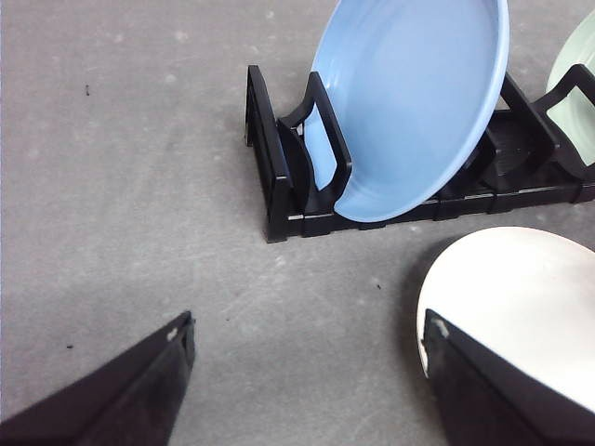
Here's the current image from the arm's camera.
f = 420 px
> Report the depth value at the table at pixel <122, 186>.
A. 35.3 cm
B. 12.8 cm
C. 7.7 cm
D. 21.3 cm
A
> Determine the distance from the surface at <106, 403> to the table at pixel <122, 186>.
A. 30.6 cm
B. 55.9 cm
A
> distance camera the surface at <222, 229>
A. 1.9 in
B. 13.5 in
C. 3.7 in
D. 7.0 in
B
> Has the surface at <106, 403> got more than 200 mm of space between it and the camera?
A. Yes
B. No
B
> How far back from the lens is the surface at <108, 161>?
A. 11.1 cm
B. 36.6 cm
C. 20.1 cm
B
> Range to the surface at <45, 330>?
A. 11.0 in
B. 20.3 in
A
